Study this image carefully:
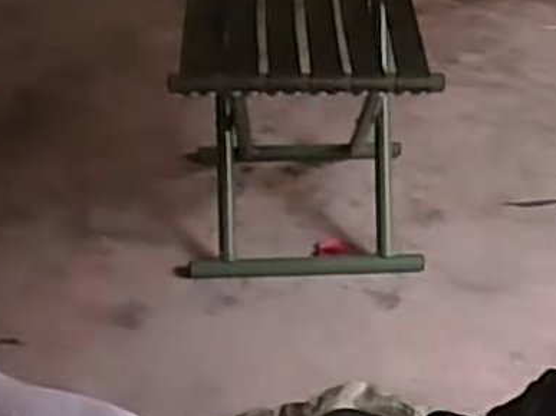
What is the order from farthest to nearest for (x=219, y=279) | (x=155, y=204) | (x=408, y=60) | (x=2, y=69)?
1. (x=2, y=69)
2. (x=155, y=204)
3. (x=219, y=279)
4. (x=408, y=60)

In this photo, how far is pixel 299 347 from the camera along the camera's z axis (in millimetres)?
1150

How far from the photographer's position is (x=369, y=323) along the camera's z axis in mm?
1170

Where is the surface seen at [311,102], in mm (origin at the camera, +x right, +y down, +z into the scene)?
(56, -173, 1514)

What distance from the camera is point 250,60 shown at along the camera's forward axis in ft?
3.528

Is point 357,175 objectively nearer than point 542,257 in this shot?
No

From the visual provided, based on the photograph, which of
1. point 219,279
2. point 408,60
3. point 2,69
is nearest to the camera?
point 408,60

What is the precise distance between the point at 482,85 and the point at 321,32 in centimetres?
53.1

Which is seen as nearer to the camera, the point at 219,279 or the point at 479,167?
the point at 219,279

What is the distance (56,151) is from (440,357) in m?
0.861

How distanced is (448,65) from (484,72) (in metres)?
0.064

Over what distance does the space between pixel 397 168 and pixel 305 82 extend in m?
0.399

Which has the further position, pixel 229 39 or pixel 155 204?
pixel 155 204

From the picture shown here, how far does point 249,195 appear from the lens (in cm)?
137.3

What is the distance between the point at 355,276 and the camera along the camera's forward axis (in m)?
1.219

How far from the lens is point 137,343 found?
1.129 m

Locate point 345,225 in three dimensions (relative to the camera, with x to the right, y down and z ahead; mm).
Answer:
(97, 25, 1304)

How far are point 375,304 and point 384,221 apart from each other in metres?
0.118

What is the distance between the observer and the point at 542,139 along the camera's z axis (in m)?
1.445

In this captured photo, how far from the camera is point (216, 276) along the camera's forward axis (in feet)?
4.014

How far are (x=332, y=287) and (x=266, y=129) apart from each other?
0.385 meters

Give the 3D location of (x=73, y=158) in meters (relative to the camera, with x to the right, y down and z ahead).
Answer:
(-0.365, -0.089, 1.695)

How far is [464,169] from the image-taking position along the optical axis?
1389 millimetres
